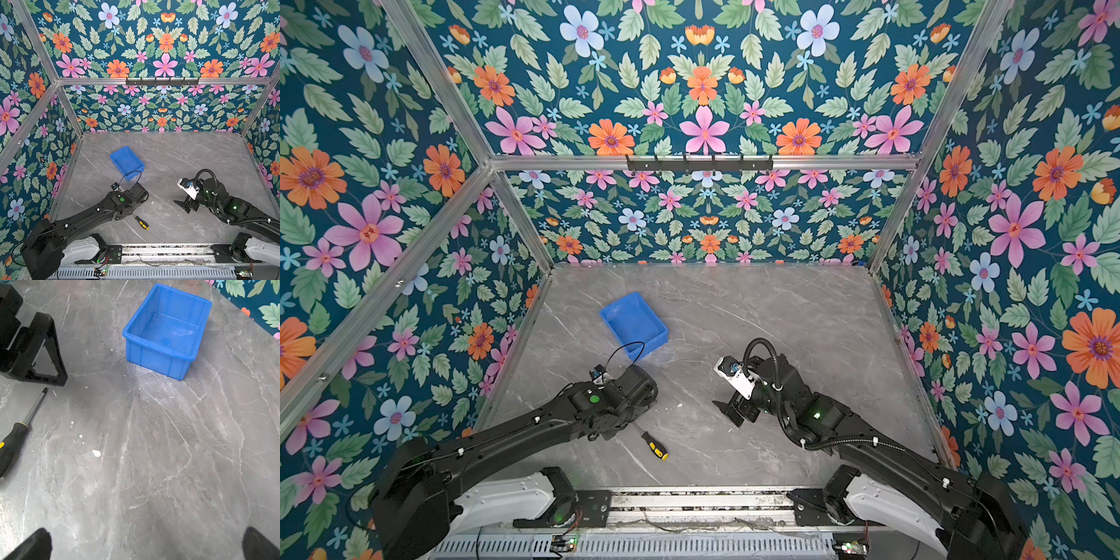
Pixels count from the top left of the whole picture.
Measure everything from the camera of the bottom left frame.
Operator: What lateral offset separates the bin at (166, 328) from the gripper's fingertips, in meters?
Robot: Roughly 0.064m to the right.
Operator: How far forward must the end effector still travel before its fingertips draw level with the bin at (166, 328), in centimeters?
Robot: Estimated 43.7cm.
